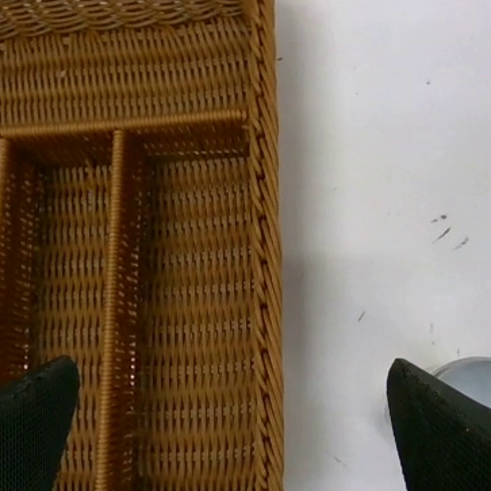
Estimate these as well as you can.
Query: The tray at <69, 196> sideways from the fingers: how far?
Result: 133mm left.
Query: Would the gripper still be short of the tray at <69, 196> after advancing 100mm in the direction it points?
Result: Yes.
